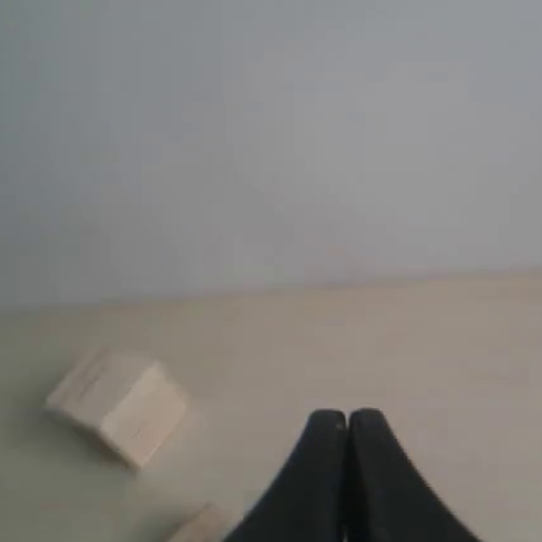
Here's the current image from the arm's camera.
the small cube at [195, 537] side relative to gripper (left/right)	left
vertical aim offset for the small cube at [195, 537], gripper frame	down 27.4 centimetres
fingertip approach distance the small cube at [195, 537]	27.8 centimetres
